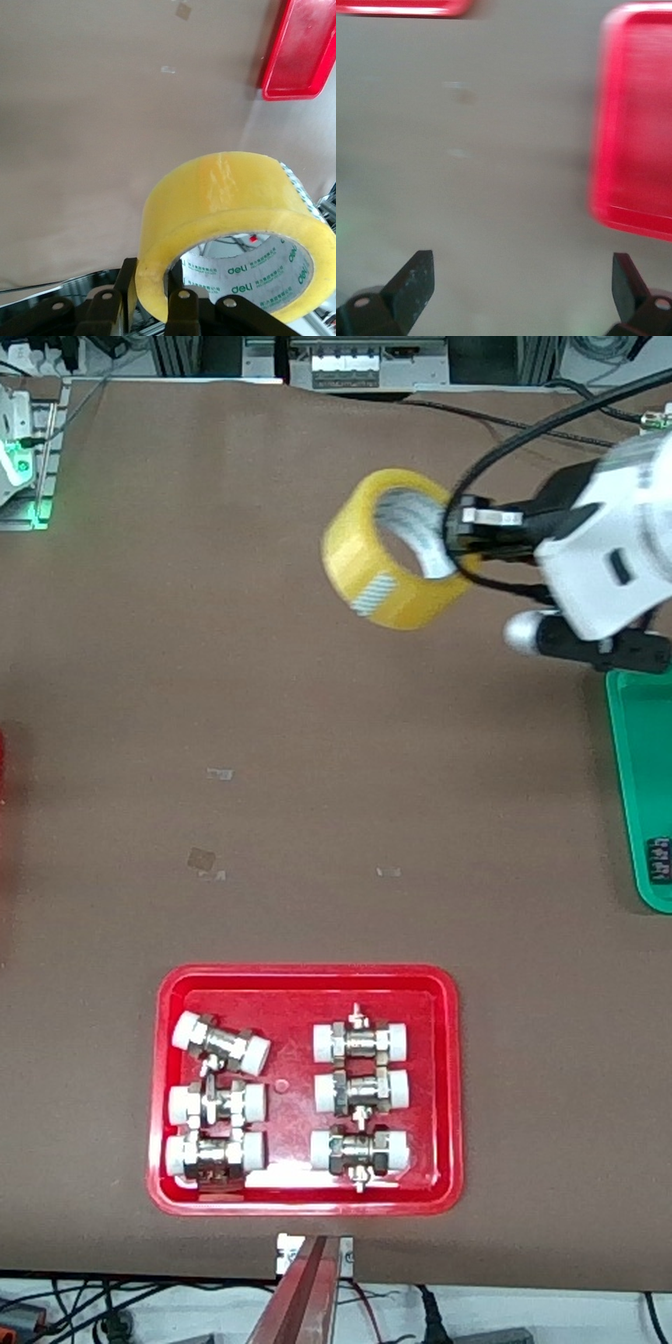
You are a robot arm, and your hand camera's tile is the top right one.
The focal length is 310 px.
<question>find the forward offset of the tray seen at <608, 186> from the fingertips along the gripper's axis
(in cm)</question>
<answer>32.6</answer>
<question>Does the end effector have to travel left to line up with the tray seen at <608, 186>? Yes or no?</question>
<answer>no</answer>
